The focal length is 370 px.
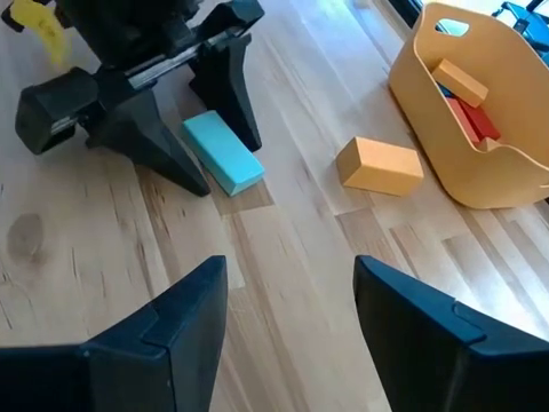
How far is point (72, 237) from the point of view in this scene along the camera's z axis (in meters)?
0.20

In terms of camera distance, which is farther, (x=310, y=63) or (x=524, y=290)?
(x=310, y=63)

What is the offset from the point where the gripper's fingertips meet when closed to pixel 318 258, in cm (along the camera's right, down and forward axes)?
(2.4, 1.7, 14.9)

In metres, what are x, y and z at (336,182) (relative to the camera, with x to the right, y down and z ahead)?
(0.050, -0.019, 0.303)

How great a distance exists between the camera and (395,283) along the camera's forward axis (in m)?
0.09

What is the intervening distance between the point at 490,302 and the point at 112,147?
30.1cm

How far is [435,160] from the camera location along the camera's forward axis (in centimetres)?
35.3

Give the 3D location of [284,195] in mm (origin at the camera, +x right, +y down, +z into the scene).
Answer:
(7, -8, 275)

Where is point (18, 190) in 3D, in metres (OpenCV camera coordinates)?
(-0.144, -0.009, 0.203)

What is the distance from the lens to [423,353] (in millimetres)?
70

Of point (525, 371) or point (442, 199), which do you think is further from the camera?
point (442, 199)

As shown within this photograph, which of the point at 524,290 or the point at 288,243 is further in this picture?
the point at 524,290

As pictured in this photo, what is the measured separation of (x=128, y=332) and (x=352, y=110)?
0.34 m

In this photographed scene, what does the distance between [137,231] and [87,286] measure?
41mm

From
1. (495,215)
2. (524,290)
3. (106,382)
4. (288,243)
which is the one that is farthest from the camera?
(495,215)

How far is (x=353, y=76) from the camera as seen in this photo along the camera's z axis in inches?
15.57

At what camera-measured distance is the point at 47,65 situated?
0.25m

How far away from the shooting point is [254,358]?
0.676ft

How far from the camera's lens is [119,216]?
21.8cm

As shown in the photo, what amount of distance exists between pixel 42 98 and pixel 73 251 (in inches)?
3.16

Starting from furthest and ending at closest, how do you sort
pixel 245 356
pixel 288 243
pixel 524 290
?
pixel 524 290 > pixel 288 243 > pixel 245 356

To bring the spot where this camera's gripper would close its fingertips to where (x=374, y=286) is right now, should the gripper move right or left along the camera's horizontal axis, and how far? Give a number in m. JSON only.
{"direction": "right", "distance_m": 0.018}

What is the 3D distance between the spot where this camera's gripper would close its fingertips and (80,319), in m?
0.13

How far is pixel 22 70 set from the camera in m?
0.24

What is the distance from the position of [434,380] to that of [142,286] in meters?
0.17

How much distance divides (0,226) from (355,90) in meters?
0.32

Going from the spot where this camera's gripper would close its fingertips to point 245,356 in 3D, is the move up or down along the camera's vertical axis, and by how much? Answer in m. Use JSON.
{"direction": "down", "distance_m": 0.064}
